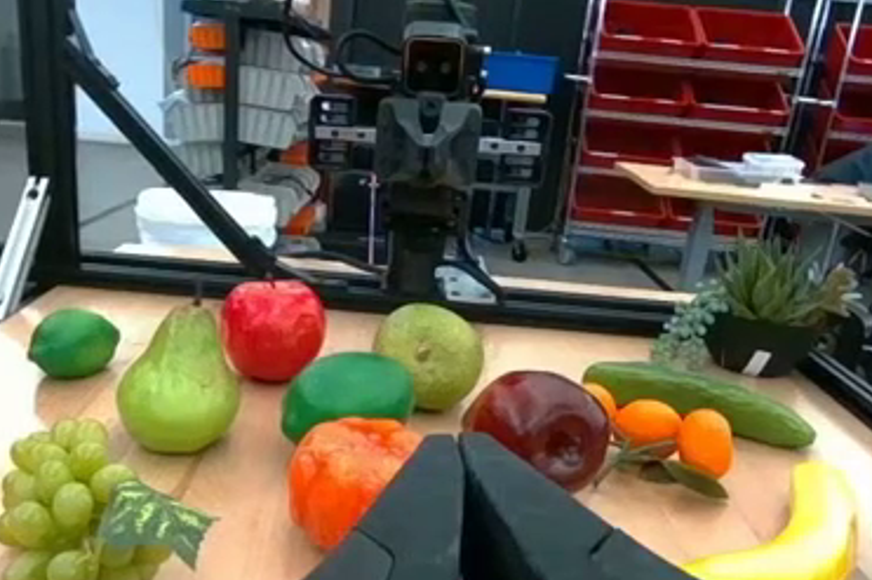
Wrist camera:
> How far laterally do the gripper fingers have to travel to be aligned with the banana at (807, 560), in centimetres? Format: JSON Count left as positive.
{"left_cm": -19.2}
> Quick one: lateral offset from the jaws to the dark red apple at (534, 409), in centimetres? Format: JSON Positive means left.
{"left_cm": -7.6}
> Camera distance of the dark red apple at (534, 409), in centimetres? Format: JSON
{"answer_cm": 42.5}
